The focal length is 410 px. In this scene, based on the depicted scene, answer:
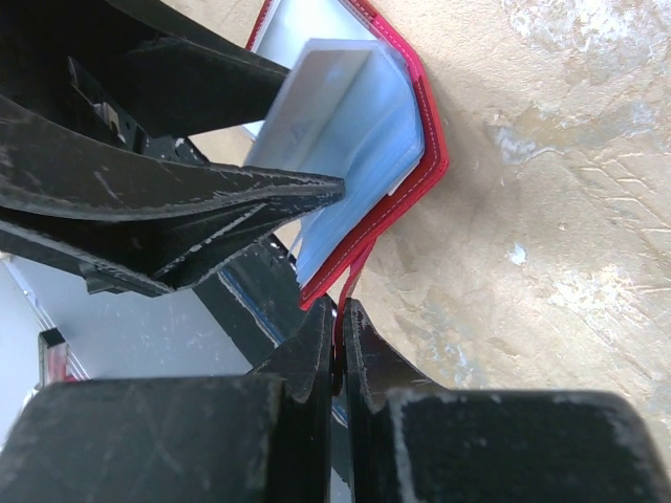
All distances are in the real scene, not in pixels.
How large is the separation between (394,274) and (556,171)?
0.095 meters

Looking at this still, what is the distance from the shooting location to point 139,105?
0.156 meters

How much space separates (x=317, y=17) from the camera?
194 millimetres

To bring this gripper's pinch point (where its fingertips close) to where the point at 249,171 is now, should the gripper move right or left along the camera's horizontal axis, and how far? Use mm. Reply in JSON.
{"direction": "left", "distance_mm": 29}

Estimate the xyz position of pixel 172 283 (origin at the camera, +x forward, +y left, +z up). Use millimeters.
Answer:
(156, 65, -10)

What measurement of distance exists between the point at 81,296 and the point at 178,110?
0.467 meters

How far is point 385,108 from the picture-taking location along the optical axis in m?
0.171

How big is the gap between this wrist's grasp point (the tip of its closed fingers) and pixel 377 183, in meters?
0.047

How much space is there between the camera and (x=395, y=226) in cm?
21.5

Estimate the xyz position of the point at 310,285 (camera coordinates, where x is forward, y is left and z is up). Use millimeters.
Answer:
(179, 14, -12)

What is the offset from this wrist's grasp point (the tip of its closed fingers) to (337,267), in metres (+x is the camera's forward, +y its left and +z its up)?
(0.018, 0.001, 0.014)

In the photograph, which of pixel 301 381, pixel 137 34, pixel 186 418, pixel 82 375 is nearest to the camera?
pixel 186 418

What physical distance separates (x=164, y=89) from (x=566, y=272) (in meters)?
0.175

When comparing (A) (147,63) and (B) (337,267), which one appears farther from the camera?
(B) (337,267)

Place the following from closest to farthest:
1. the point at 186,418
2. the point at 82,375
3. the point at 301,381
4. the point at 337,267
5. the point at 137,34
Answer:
the point at 186,418
the point at 301,381
the point at 137,34
the point at 337,267
the point at 82,375

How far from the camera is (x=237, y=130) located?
0.860 ft

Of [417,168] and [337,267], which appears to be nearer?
[417,168]

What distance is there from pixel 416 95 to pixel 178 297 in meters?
0.290

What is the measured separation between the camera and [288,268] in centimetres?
27.3

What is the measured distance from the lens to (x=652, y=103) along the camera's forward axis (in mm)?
136

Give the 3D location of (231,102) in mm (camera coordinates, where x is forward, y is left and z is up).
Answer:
(167, 46, 63)

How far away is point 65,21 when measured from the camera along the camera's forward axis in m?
0.118

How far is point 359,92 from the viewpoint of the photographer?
179 mm

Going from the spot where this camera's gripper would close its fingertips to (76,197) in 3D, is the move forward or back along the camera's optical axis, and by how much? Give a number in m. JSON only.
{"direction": "back", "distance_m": 0.063}

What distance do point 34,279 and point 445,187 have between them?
0.695 m

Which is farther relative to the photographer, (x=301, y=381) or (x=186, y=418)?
(x=301, y=381)

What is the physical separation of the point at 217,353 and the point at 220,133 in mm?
189
